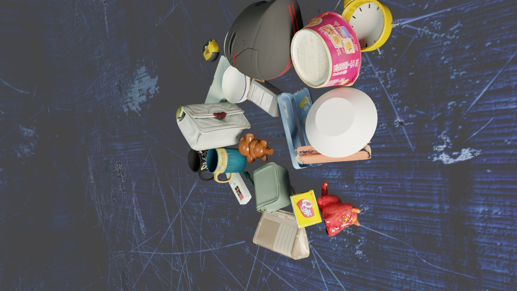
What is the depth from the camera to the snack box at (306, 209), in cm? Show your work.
Edge pixels: (301, 192), (310, 225)
True size parallel to the image plane ≈ 8.8 cm
Size in the image = √((310 - 301)² + (225 - 192)²) = 34 px
Focal length ≈ 370 px
Depth = focal length × true size / size in the image = 370 × 8.8 / 34 = 95.8 cm
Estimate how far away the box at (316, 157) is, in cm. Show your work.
Edge pixels: (296, 154), (371, 153)
True size parallel to the image plane ≈ 18.0 cm
Size in the image = √((371 - 296)² + (154 - 153)²) = 75 px
Depth = focal length × true size / size in the image = 370 × 18.0 / 75 = 88.8 cm
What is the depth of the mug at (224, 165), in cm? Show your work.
Edge pixels: (206, 162), (246, 162)
True size parallel to the image plane ≈ 13.0 cm
Size in the image = 246 - 206 = 40 px
Depth = focal length × true size / size in the image = 370 × 13.0 / 40 = 120.2 cm
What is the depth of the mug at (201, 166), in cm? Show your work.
Edge pixels: (195, 150), (203, 180)
True size parallel to the image plane ≈ 10.9 cm
Size in the image = √((203 - 195)² + (180 - 150)²) = 31 px
Depth = focal length × true size / size in the image = 370 × 10.9 / 31 = 130.1 cm
